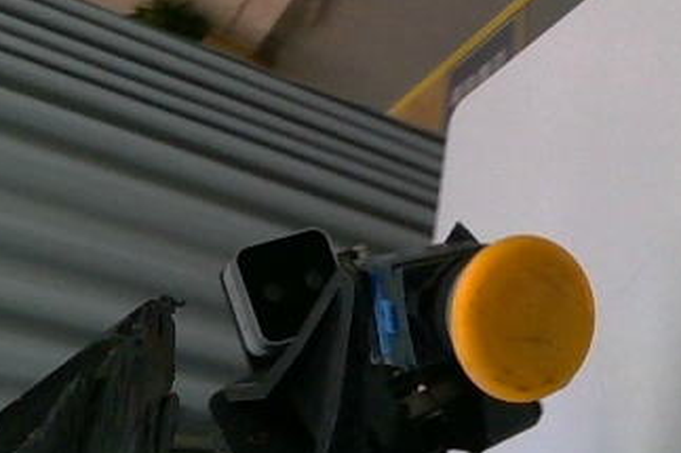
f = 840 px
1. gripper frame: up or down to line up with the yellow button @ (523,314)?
Move the gripper down.
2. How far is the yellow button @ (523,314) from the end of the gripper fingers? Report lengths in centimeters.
It's 6.8 cm.
